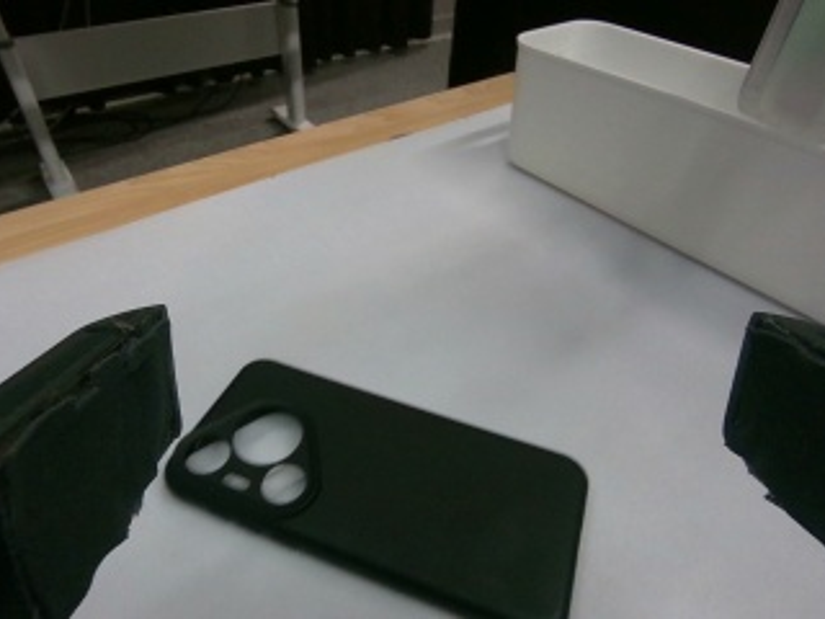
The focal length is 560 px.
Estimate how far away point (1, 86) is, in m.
1.61
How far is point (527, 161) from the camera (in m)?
0.43
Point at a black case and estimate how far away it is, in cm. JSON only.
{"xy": [395, 499], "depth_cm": 21.9}
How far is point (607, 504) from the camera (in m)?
0.23
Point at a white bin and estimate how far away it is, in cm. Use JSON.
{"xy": [689, 143], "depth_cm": 32.7}
